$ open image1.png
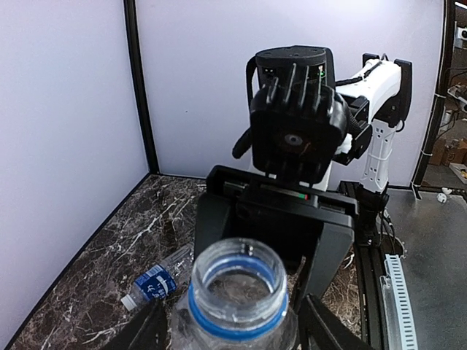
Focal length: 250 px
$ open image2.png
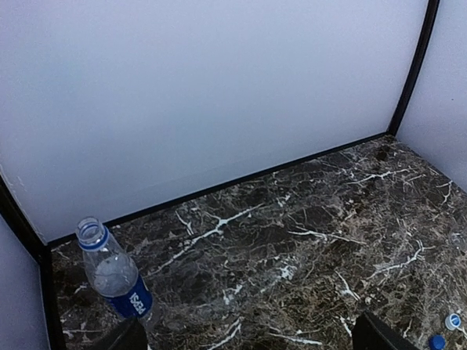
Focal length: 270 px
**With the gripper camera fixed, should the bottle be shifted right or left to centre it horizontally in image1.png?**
Right

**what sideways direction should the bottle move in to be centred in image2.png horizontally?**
Right

